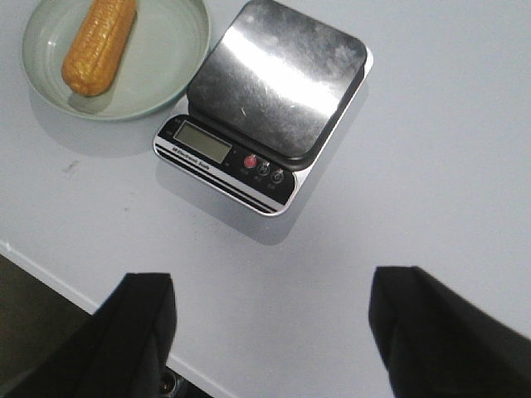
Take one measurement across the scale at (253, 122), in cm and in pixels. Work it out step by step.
Actual span ≈ 19.7 cm
Edge pixels: (213, 187), (312, 18)
Span in pixels = √((312 - 213)² + (187 - 18)²) = 196 px
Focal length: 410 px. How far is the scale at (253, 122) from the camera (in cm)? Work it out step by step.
Depth = focal length · actual span / span in pixels = 410 · 19.7 / 196 = 41.2 cm
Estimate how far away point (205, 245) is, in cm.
37.6
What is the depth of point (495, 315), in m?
0.35
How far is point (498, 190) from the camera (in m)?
0.39
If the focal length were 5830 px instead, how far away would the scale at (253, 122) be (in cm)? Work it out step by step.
Depth = focal length · actual span / span in pixels = 5830 · 19.7 / 196 = 586.0 cm
